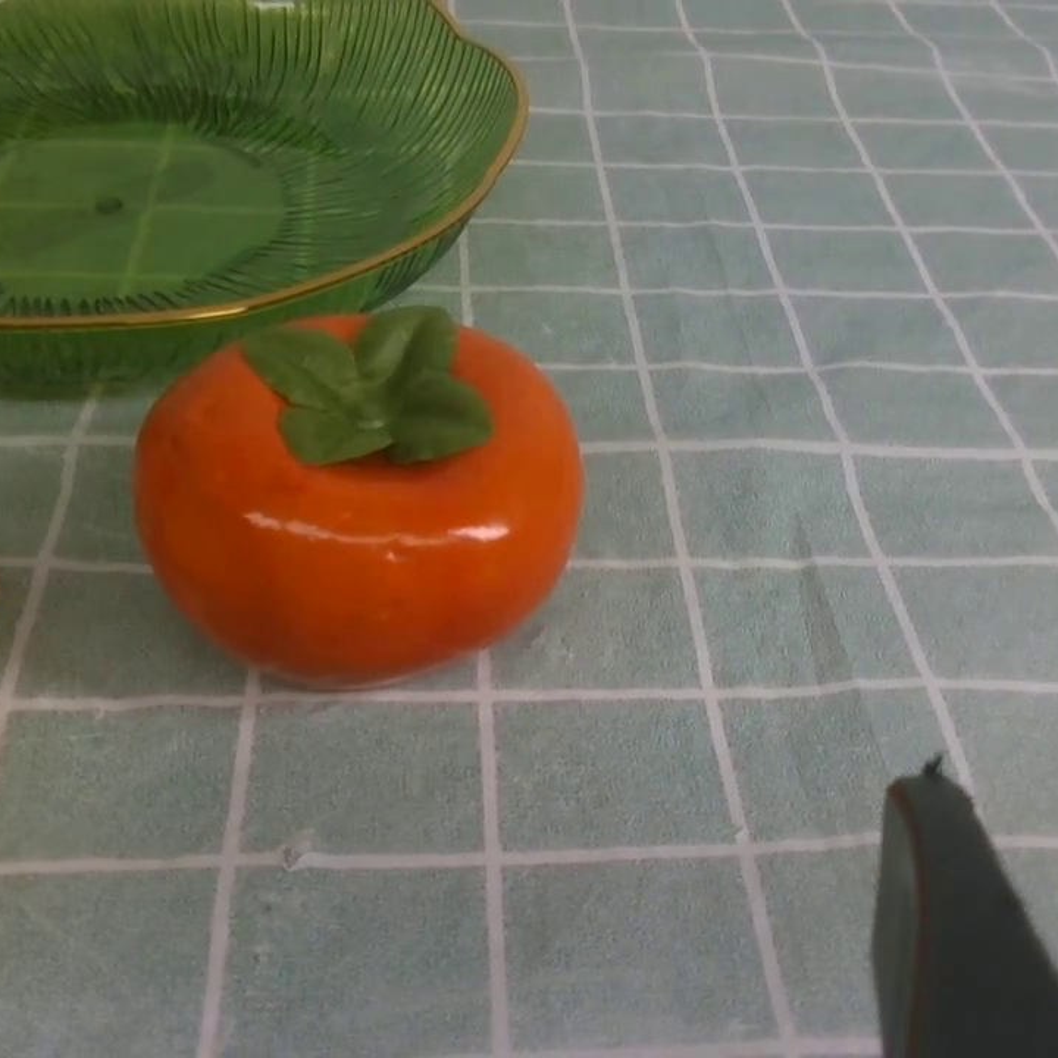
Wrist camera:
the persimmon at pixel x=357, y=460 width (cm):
8.6
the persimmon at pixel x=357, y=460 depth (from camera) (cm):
24.8
